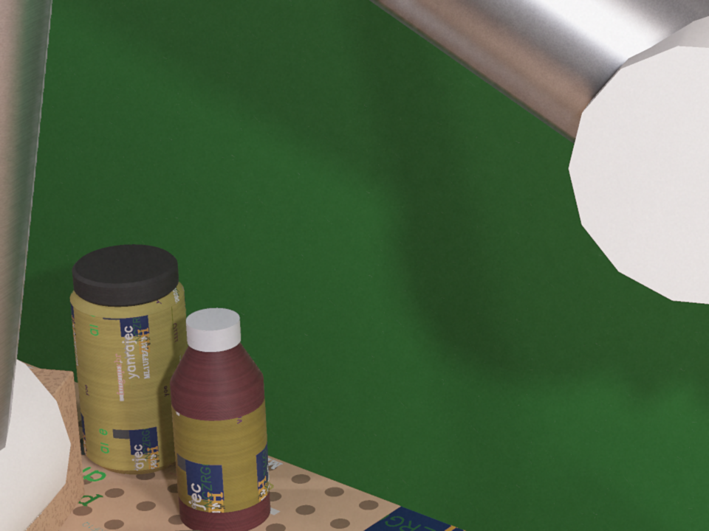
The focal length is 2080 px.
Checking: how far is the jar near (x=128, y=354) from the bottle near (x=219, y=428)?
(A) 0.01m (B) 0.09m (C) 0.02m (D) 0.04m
B
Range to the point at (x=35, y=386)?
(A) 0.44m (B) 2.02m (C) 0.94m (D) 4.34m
C
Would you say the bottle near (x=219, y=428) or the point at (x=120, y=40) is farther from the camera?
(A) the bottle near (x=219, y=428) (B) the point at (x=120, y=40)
B
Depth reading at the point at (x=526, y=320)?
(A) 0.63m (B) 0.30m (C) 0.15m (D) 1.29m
D
